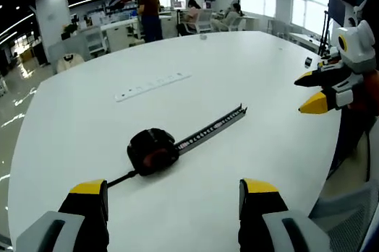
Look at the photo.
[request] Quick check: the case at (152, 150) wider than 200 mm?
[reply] nope
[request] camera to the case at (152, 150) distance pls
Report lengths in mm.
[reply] The case at (152, 150) sits about 238 mm away.
